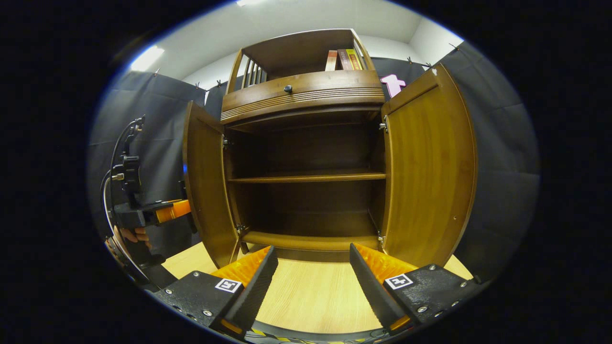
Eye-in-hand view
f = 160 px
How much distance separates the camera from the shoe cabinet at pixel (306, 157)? 844 millimeters.
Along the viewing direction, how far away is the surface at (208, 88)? 1064 millimeters.
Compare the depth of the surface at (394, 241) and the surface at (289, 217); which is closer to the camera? The surface at (394, 241).
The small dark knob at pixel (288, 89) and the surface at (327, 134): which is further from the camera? The surface at (327, 134).
